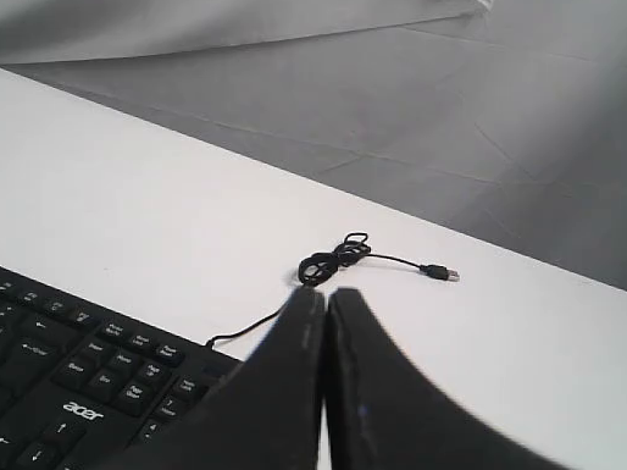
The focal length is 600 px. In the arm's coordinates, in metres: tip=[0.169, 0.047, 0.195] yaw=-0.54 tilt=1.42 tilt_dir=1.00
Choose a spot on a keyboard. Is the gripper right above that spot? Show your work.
Keyboard: at (48, 382)
Where the gripper would land: below the picture
Gap right in the picture: about -0.109 m
Gap up in the picture: about 0.162 m
Picture right, in the arm's axes = (cos(yaw), sin(yaw)) = (cos(-0.54), sin(-0.54)) = (0.858, -0.514)
Picture up, in the arm's axes = (-sin(yaw), cos(yaw)) = (0.514, 0.858)
Move = gap right * picture right + gap up * picture up = -0.109 * (0.858, -0.514) + 0.162 * (0.514, 0.858) = (-0.010, 0.195) m
Goal = tip + move = (0.169, 0.047) + (-0.010, 0.195) = (0.159, 0.242) m
Length of the move = sqrt((-0.010)^2 + 0.195^2) = 0.195 m
Lined up (within 0.02 m)? 0.195 >= 0.02, so no
